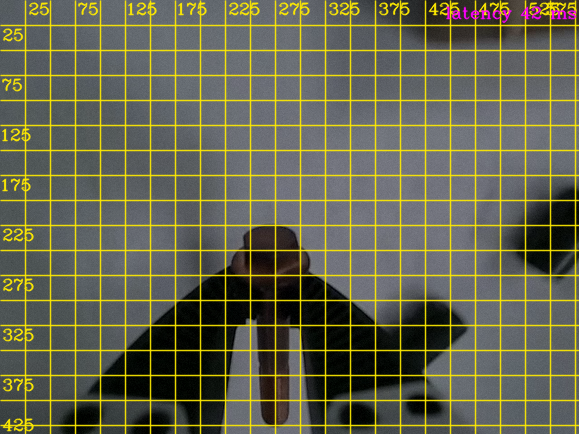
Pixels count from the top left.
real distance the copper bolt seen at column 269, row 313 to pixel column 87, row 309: 97 millimetres
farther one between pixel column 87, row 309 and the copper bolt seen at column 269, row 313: pixel column 87, row 309
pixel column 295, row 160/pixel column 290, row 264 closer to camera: pixel column 290, row 264
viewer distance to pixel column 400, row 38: 136 millimetres
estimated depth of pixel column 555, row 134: 147 millimetres
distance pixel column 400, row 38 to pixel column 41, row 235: 152 millimetres
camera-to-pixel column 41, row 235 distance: 161 millimetres
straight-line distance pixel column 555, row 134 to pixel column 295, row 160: 94 millimetres
